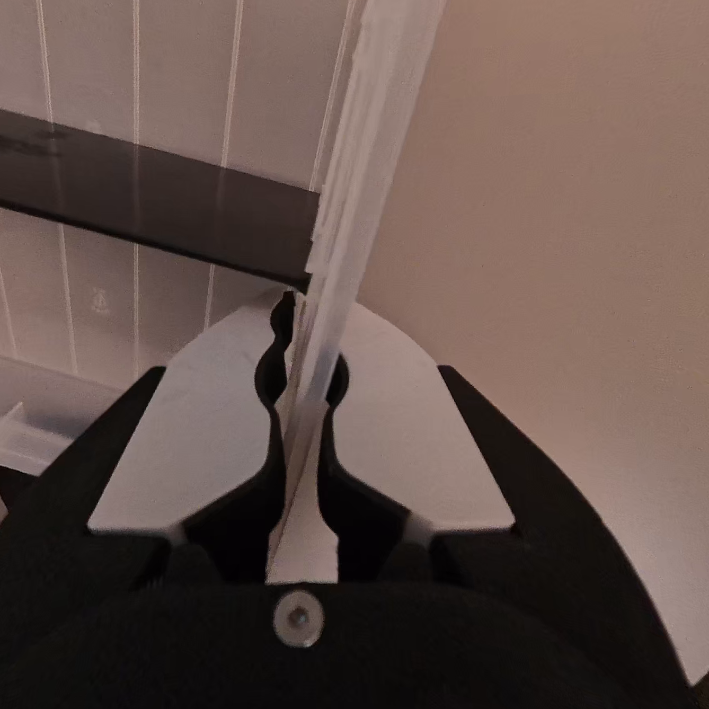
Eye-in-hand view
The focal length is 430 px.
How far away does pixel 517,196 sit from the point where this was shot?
155 millimeters
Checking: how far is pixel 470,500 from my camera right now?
72 millimeters
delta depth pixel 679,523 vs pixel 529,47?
111 millimeters
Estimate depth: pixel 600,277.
170 millimeters
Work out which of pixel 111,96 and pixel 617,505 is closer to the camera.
pixel 111,96
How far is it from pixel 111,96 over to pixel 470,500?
172 millimeters
